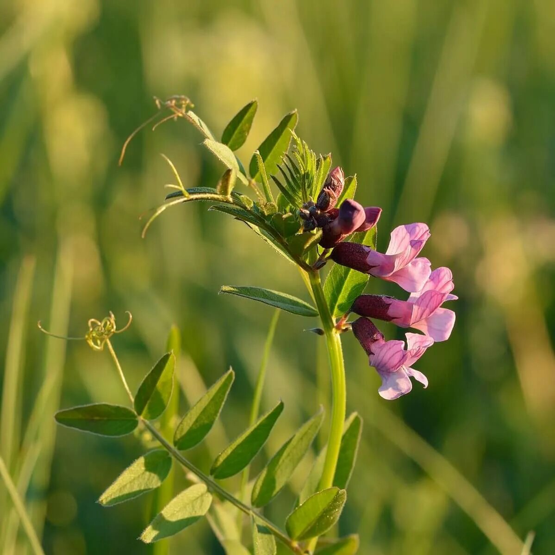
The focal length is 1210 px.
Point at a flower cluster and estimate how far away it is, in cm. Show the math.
Pixel: (389, 271)
Endpoints: (334, 169), (426, 385)
Apparent size = √((426 − 334)² + (385 − 169)²) = 235 px
Real size ≈ 3.1 cm
Depth = focal length × real size ÷ apparent size = 1210 × 3.1 ÷ 235 = 16.0 cm
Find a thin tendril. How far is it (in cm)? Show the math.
Pixel: (96, 331)
Endpoints: (43, 332), (130, 324)
Apparent size = √((130 − 43)² + (332 − 324)²) = 87 px
Real size ≈ 1.3 cm
Depth = focal length × real size ÷ apparent size = 1210 × 1.3 ÷ 87 = 18.1 cm
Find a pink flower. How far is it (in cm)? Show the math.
Pixel: (392, 258)
Endpoints: (331, 257), (427, 258)
Apparent size = √((427 − 331)² + (258 − 257)²) = 96 px
Real size ≈ 1.3 cm
Depth = focal length × real size ÷ apparent size = 1210 × 1.3 ÷ 96 = 16.4 cm
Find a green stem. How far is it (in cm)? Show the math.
Pixel: (335, 389)
Endpoints: (313, 549), (317, 271)
Apparent size = √((317 − 313)² + (549 − 271)²) = 278 px
Real size ≈ 3.7 cm
Depth = focal length × real size ÷ apparent size = 1210 × 3.7 ÷ 278 = 16.1 cm
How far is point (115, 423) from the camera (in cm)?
17.5
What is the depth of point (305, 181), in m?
0.16
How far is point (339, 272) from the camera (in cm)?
17.4
